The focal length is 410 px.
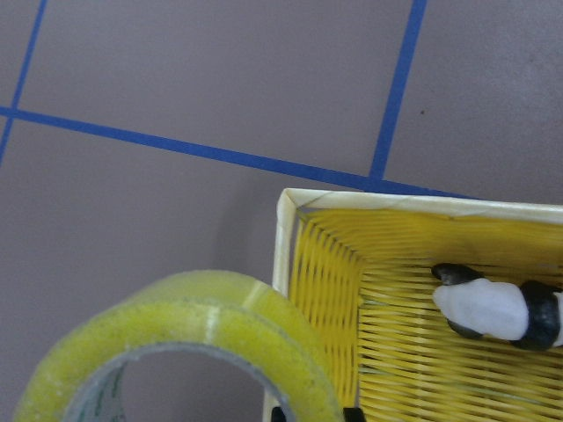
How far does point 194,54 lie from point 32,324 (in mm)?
275

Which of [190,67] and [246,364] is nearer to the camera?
[246,364]

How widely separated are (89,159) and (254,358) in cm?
31.0

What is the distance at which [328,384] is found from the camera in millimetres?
116

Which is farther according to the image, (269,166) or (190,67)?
(190,67)

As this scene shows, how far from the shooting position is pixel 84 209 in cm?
35.5

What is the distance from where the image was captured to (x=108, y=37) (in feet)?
1.211

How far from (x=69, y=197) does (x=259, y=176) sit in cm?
18.2

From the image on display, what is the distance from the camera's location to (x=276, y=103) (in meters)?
0.310

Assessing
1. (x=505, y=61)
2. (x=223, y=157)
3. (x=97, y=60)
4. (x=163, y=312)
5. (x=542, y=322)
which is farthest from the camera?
(x=97, y=60)

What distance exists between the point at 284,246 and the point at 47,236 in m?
0.249

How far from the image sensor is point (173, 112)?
1.109 feet

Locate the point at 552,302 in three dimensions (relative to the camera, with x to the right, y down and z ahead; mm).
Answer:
(134, 46, 200)

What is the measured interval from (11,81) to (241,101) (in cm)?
25.3

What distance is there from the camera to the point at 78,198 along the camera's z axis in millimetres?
358

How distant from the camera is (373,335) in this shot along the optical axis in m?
0.266

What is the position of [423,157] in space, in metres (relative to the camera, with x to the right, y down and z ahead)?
(0.095, -0.035, 0.271)

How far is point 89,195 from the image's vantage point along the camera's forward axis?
1.164 feet

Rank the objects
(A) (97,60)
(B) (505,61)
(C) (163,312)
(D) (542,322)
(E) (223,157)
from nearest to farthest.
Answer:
(C) (163,312)
(D) (542,322)
(B) (505,61)
(E) (223,157)
(A) (97,60)

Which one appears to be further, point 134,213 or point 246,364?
point 134,213

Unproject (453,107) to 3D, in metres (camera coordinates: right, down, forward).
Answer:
(0.114, -0.068, 0.269)

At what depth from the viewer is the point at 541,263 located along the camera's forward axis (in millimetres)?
228

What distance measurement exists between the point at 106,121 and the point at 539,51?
33.6 cm
